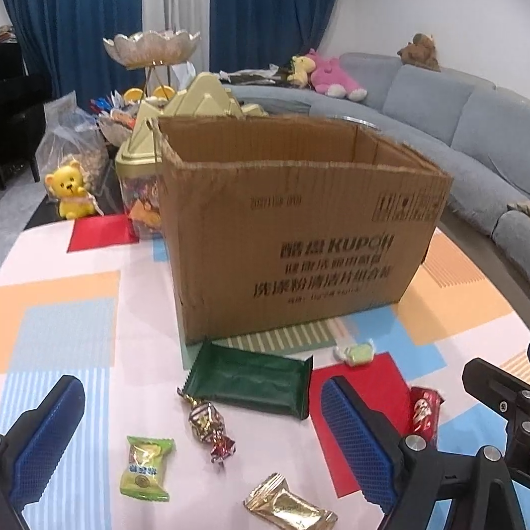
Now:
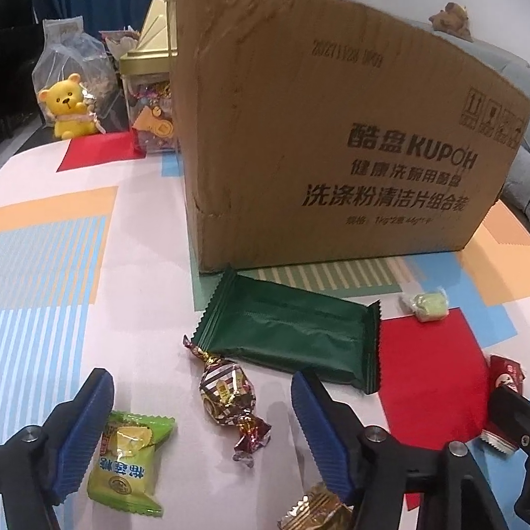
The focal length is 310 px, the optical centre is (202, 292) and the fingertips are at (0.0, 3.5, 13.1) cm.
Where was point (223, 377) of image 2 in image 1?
[203, 412]
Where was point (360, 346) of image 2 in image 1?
[295, 389]
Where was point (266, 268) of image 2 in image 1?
[233, 337]
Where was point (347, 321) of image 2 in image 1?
[287, 372]
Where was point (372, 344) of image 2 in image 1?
[305, 387]
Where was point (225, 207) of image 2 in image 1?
[200, 303]
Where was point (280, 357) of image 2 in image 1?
[240, 398]
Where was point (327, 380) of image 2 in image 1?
[272, 412]
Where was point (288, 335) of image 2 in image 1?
[246, 384]
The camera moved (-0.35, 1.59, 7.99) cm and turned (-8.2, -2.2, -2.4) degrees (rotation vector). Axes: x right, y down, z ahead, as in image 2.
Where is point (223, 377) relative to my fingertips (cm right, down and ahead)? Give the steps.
Same point in image 1: (203, 412)
Lens distortion: too large to triangulate
Estimated depth ≈ 12.3 cm
Right of the camera = (x − centre x) × depth / focal length = (223 − 202) × 12.3 / 310 = 0.8 cm
Down from the camera = (y − centre y) × depth / focal length = (377 − 292) × 12.3 / 310 = 3.4 cm
From the fingertips = (right, down, depth) − fingertips = (0.8, 3.4, 12.3) − (0.0, 3.5, 13.1) = (0.8, -0.1, -0.8) cm
Would the fingertips close on that exact spot? yes
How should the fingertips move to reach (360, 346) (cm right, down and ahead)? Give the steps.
Same point in image 1: (295, 389)
Lens distortion: too large to triangulate
Estimated depth ≈ 13.6 cm
Right of the camera ≈ 7.7 cm
Down from the camera ≈ 2.6 cm
From the fingertips = (right, down, depth) − fingertips = (7.7, 2.6, 13.6) − (0.0, 3.5, 13.1) = (7.7, -0.9, 0.5) cm
Would the fingertips close on that exact spot? no
